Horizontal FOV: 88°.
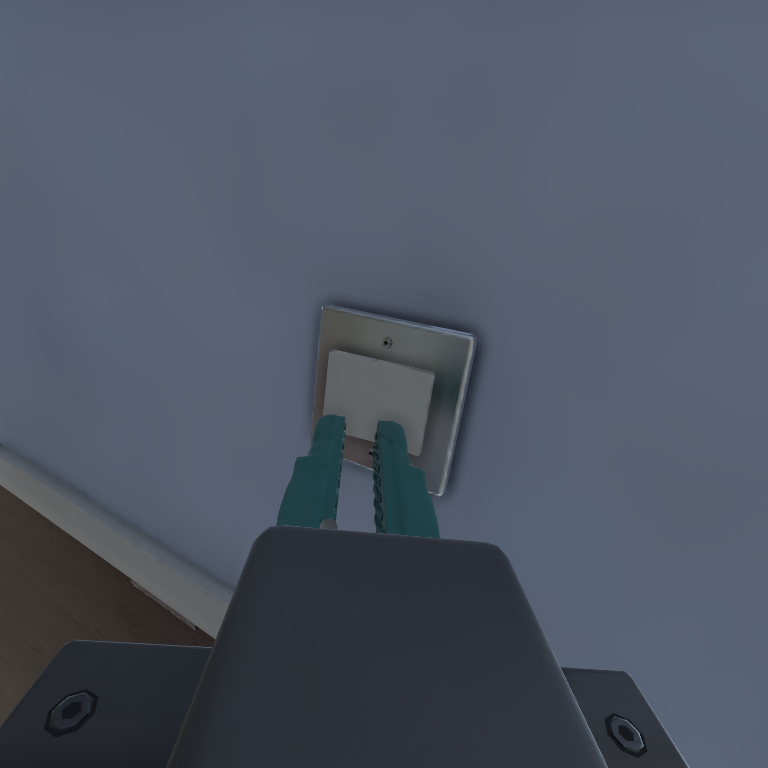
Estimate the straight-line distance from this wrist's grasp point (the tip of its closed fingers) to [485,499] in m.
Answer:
0.081

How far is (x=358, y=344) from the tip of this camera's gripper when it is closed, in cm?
5.8

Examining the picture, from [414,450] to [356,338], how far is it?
0.214 feet

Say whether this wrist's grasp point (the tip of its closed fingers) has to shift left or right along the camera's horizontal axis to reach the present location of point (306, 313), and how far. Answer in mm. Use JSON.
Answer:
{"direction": "left", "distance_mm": 35}

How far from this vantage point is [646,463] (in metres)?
0.166

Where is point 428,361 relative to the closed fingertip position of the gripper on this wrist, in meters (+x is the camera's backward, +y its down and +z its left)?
(-0.023, -0.033, -0.032)

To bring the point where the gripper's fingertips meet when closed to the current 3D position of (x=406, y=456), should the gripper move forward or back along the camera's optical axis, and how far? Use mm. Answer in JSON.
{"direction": "back", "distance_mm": 30}

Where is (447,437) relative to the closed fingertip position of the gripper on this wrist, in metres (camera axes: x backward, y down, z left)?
(-0.027, 0.004, -0.042)

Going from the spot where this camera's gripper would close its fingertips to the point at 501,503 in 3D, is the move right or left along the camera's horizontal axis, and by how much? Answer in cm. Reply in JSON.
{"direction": "right", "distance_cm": 7.0}

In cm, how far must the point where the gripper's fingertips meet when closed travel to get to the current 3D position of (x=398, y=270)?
8.7

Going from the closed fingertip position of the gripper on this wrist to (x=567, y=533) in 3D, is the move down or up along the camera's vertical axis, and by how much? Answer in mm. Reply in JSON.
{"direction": "down", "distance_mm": 49}

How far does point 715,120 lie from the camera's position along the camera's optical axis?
0.135m

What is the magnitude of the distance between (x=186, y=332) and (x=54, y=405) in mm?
227

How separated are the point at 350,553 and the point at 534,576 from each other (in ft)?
0.628

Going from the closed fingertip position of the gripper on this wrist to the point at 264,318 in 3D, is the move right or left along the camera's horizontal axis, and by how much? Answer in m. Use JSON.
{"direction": "left", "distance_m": 0.064}

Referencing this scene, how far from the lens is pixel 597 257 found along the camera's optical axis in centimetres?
15.8

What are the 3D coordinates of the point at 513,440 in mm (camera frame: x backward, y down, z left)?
(-190, 27, -62)

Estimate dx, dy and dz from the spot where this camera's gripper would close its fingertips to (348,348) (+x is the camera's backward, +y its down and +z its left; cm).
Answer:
(-4.3, -4.1, 0.9)

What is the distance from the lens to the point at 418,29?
0.560 feet

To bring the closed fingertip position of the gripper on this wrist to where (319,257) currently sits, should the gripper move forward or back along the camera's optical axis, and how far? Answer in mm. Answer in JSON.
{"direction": "forward", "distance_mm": 51}
